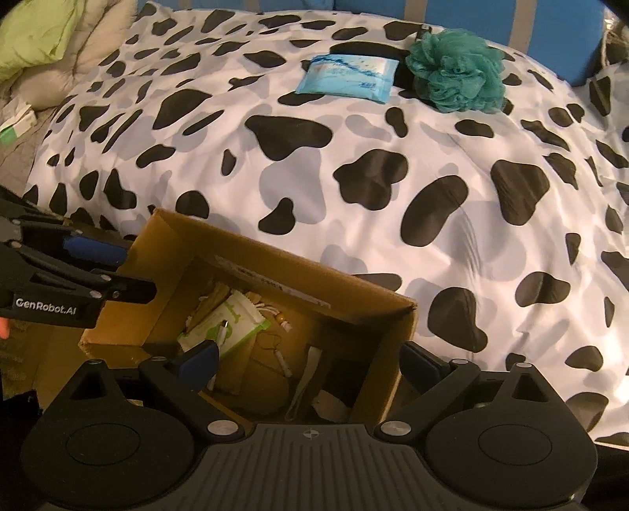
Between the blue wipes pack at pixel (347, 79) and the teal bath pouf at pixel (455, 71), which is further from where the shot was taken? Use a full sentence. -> Comparing how far the teal bath pouf at pixel (455, 71) and the blue wipes pack at pixel (347, 79) are from the camera, the farther is the blue wipes pack.
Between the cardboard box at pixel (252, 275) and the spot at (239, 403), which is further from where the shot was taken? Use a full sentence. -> Comparing how far the spot at (239, 403) and the cardboard box at pixel (252, 275) are from the camera, the farther is the spot at (239, 403).
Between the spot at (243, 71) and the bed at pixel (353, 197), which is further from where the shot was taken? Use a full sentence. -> Comparing how far the bed at pixel (353, 197) and the spot at (243, 71) are from the camera, the farther is the spot at (243, 71).
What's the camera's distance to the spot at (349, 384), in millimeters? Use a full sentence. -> From where the picture was taken, the spot at (349, 384) is about 303 mm away.
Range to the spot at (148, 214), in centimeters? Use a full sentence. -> Looking through the camera, the spot at (148, 214) is about 35.2 cm away.
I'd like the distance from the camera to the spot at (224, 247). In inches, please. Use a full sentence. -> The spot at (224, 247) sits 10.4 in from the camera.
